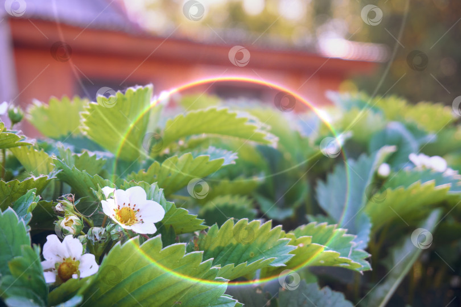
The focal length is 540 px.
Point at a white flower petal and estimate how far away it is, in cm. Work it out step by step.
Position in the image: (151, 211)
Edge pixels: (136, 207), (164, 215)
Span in the image = sqrt((164 - 136)^2 + (215 - 207)^2) = 29 px
Physical span: about 1.2 cm
Distance = focal length * physical span / span in the image = 540 * 1.2 / 29 = 22.3 cm
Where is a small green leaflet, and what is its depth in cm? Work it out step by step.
Position in the image: (215, 125)
Edge pixels: (165, 125), (274, 137)
Span in the image = sqrt((274 - 165)^2 + (137 - 125)^2) = 110 px
Physical span: about 5.9 cm
Distance = focal length * physical span / span in the image = 540 * 5.9 / 110 = 29.0 cm
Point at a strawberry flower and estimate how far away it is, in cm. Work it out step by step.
Position in the image: (132, 209)
Edge pixels: (102, 191), (159, 221)
Span in the image = sqrt((159 - 102)^2 + (221 - 191)^2) = 64 px
Physical span: about 2.6 cm
Distance = focal length * physical span / span in the image = 540 * 2.6 / 64 = 21.9 cm
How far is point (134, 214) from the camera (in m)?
0.216
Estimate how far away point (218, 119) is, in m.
0.290
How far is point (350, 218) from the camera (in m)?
0.314
